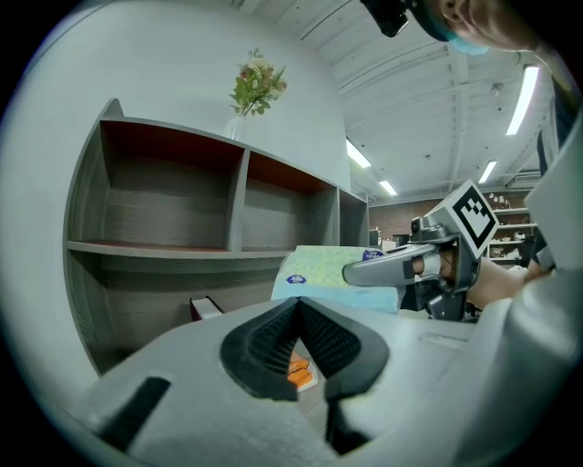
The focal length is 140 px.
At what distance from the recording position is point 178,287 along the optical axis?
0.25 m

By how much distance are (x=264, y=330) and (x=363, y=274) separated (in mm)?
117

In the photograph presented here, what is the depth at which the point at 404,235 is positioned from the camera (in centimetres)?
306.0

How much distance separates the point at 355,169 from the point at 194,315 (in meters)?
3.47

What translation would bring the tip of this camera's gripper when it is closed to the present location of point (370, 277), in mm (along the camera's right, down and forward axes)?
(74, -5, 22)

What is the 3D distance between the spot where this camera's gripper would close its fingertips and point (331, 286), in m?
0.05

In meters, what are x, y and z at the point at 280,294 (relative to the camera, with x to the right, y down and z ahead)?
(-0.016, 0.072, 0.153)

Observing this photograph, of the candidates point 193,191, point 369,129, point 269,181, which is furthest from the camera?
point 369,129

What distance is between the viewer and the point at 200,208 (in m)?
0.30

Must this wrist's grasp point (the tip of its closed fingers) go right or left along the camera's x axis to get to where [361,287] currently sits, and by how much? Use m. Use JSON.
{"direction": "right", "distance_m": 0.065}

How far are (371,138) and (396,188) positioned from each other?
2229 mm

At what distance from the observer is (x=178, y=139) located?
18.3 centimetres

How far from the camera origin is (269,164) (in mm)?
306

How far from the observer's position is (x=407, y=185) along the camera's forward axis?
3091mm

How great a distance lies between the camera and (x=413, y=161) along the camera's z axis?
2156mm

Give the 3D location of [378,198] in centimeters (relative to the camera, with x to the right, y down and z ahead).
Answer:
(258.5, -105.0, 376.8)

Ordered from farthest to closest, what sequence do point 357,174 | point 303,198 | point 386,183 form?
point 357,174, point 386,183, point 303,198

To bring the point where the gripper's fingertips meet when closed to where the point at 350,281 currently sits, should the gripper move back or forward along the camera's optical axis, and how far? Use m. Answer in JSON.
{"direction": "forward", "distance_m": 0.033}

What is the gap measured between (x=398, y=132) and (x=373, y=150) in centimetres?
57.7

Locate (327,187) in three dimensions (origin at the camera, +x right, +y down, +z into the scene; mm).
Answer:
(111, -150, 437)

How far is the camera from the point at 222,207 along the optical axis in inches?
13.09

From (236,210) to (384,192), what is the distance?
4.56 metres

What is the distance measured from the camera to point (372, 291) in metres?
0.13

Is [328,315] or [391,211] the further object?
[391,211]

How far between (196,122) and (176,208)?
25.3 centimetres

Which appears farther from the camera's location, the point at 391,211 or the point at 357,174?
the point at 391,211

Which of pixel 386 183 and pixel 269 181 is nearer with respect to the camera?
pixel 269 181
